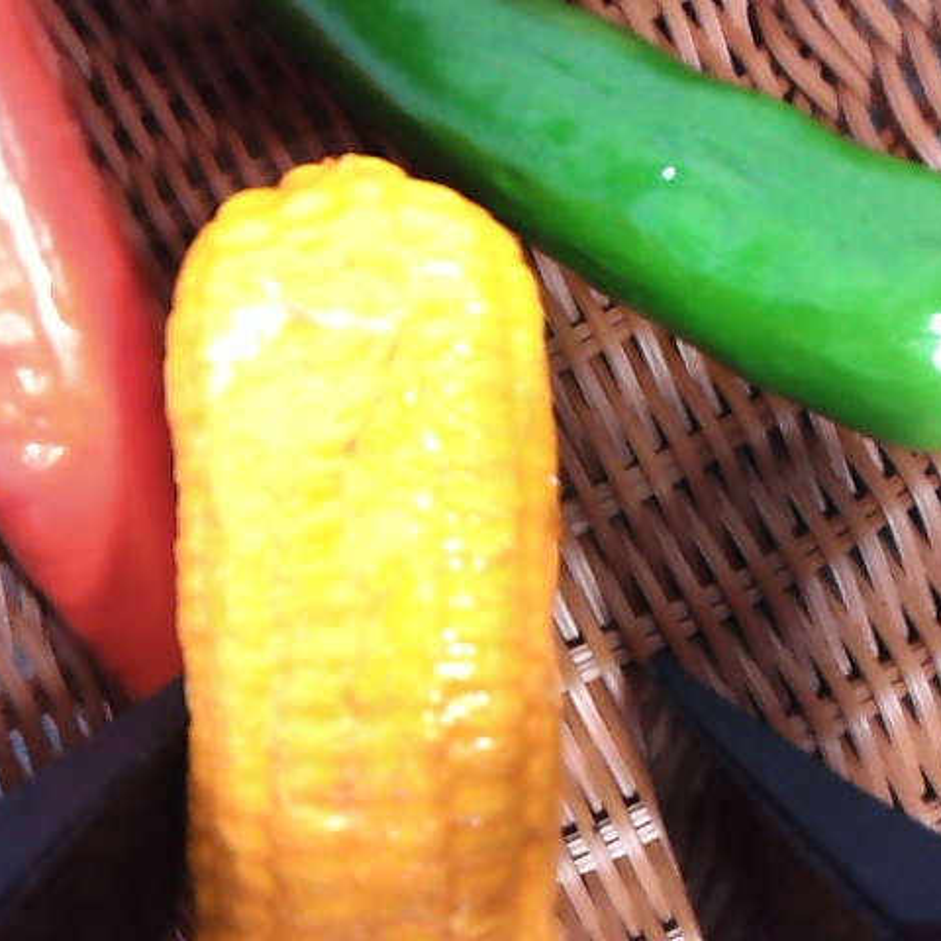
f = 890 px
What lateral and vertical jog brings the TCP onto the line toward the corn? Roughly is fine. Reply in plain English.
Aiming the tool tip at the corn without moving forward requires 1 cm left and 3 cm up.
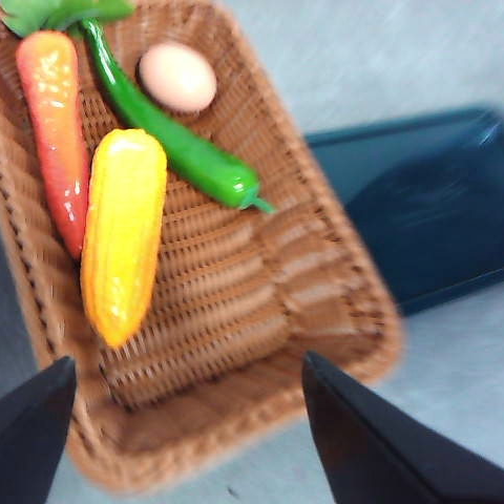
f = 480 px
What lateral and vertical jog brings the TCP onto the line toward the carrot? Roughly is fine. Reply in plain English.
Aiming the tool tip at the carrot without moving forward requires 8 cm left and 3 cm up.
